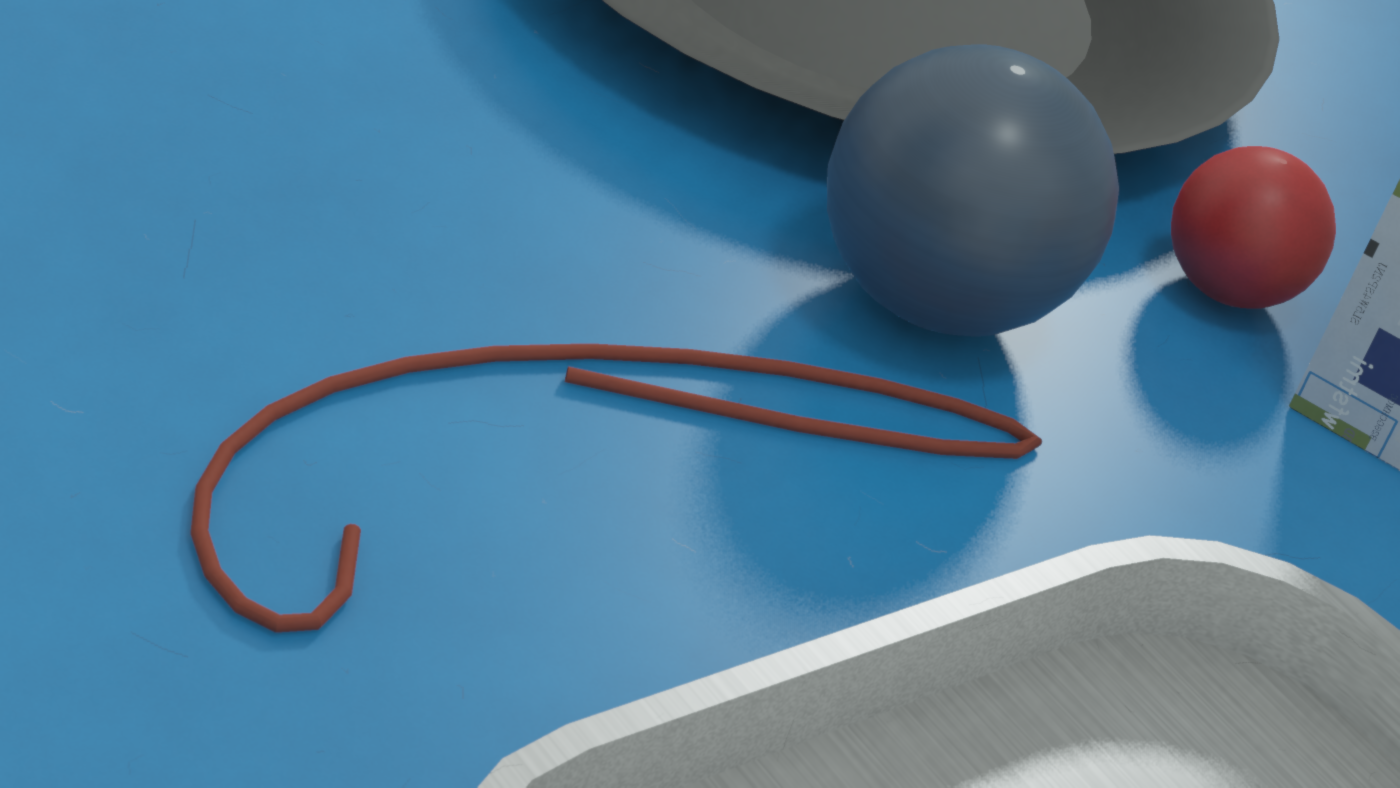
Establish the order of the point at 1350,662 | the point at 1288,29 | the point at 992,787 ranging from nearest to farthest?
the point at 992,787 < the point at 1350,662 < the point at 1288,29

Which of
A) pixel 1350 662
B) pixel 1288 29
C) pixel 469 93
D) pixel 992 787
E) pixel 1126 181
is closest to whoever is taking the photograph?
pixel 992 787

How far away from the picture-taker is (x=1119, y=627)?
60.7 cm

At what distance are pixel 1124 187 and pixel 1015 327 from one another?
10.6 cm

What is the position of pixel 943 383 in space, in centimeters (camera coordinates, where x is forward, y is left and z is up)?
(66.8, -5.6, 0.2)

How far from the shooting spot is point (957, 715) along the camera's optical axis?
577 millimetres

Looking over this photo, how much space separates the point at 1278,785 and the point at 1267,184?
0.17m

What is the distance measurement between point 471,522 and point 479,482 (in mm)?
13

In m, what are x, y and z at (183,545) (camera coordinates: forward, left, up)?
(0.562, 0.099, -0.029)

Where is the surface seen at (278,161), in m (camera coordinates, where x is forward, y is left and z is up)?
(0.669, 0.096, 0.053)

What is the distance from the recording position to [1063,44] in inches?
31.44

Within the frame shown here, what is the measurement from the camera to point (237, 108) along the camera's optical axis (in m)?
0.68

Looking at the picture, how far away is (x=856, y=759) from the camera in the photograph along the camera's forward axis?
1.836 ft

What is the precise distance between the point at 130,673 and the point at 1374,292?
30.2cm

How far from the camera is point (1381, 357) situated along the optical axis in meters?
0.68

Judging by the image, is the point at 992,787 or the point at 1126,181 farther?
the point at 1126,181

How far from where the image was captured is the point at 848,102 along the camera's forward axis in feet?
2.38

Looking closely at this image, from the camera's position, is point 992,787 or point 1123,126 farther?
point 1123,126

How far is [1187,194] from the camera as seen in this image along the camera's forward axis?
711 mm

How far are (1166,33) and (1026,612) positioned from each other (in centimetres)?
27.1

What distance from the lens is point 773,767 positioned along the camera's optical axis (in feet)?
1.81

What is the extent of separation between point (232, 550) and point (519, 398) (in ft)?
0.28

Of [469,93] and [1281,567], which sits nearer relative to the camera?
[1281,567]
